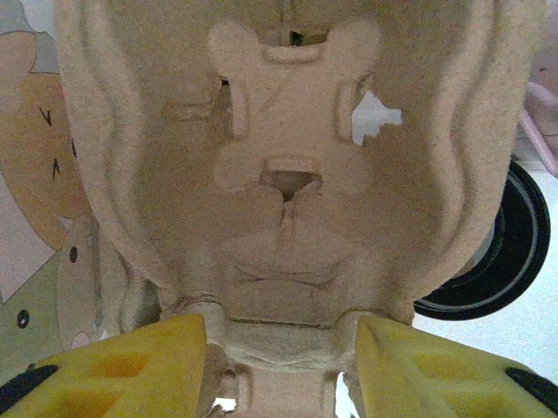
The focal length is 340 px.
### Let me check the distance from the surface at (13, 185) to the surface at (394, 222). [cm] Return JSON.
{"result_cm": 11.1}

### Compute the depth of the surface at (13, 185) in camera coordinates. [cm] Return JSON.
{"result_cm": 9.8}

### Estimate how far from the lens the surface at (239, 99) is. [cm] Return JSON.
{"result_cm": 11.8}

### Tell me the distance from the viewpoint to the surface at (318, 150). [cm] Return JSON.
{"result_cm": 12.2}

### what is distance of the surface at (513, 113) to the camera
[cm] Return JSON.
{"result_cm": 7.3}

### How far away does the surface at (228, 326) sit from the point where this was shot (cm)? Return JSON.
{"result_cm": 10.1}

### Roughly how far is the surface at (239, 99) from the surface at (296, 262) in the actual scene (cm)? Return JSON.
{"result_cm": 5.9}

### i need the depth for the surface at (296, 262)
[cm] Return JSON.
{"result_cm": 10.3}

